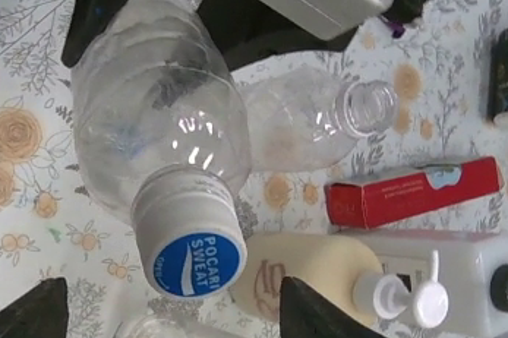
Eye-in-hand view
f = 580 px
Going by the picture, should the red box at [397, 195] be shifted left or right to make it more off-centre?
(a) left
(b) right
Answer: (b)
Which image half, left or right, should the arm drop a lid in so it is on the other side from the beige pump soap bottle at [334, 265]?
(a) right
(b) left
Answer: (b)
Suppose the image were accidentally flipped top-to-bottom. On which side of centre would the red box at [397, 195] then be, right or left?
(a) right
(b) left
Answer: (a)
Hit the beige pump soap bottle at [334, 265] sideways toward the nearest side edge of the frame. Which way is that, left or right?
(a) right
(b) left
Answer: (a)
